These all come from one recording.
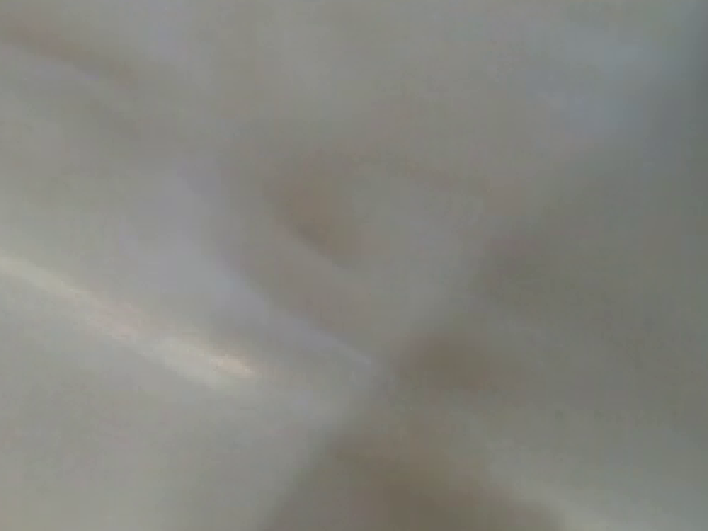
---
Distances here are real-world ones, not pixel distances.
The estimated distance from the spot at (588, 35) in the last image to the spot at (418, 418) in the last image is 0.040 m.
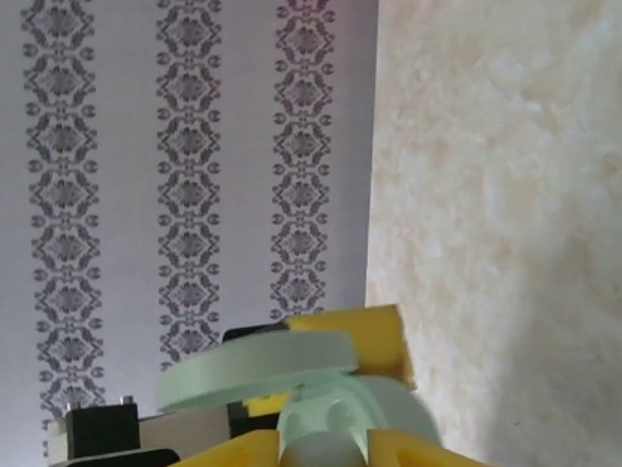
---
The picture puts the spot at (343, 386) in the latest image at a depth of 0.132 m.
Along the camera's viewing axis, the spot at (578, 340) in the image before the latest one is 0.095 m out.
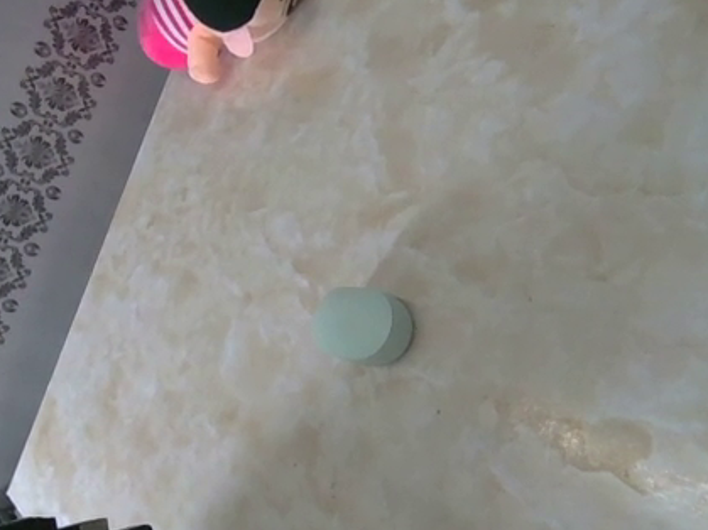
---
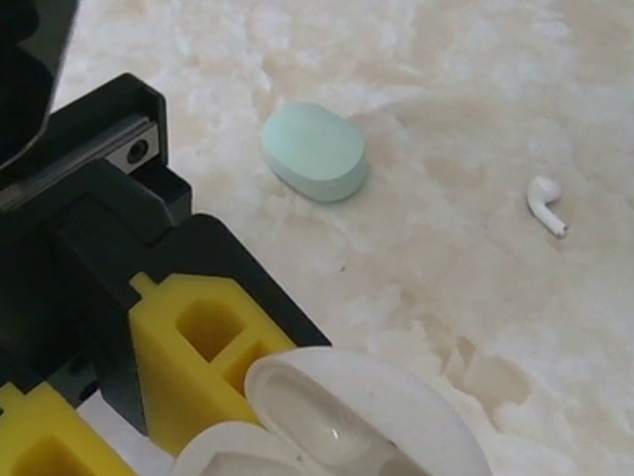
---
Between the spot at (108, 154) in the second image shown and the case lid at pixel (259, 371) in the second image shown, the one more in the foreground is the case lid at pixel (259, 371) in the second image shown.
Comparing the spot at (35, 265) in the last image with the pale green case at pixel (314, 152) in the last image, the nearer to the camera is the spot at (35, 265) in the last image.
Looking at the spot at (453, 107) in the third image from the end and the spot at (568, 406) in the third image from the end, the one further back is the spot at (453, 107) in the third image from the end.
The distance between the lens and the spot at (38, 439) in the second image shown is 0.680 m.
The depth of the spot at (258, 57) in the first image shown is 0.096 m.
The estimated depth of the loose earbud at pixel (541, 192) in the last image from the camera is 0.322 m.
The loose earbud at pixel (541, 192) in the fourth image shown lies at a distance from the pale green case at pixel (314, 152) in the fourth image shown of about 0.115 m.
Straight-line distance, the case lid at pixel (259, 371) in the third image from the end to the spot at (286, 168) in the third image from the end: 0.602 m.
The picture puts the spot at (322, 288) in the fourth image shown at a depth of 0.318 m.
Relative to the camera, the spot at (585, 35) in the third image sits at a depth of 0.356 m.
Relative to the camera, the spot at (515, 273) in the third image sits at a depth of 0.338 m.
